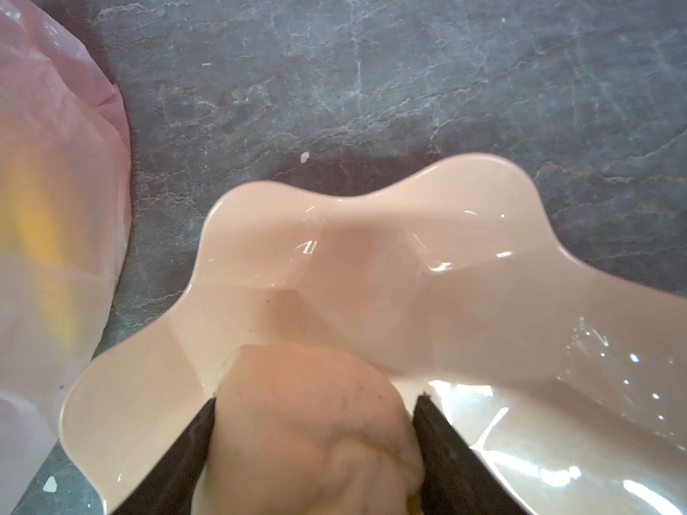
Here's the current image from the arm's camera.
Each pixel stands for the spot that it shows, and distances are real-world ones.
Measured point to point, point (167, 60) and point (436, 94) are 19 centimeters apart.
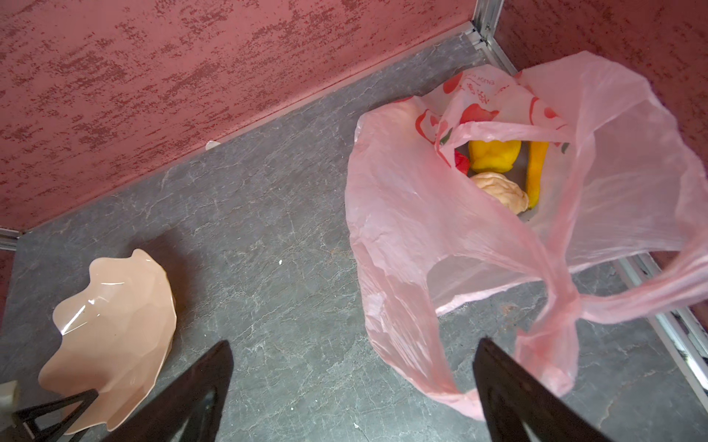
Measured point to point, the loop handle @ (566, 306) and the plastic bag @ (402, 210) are 14 centimeters apart.
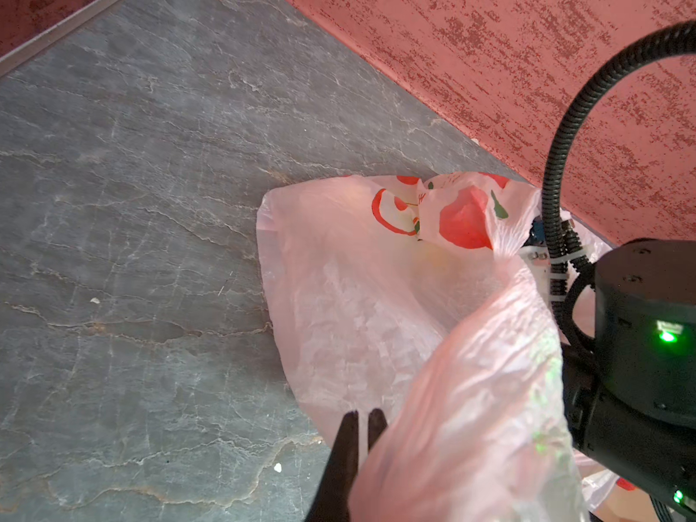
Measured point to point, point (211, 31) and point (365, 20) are 25 centimeters apart.
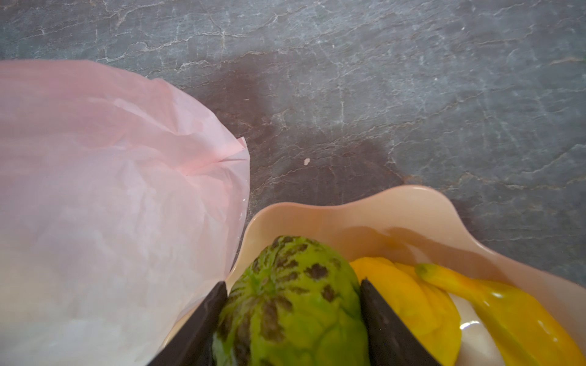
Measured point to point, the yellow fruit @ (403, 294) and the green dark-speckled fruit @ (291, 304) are 7 centimeters apart.
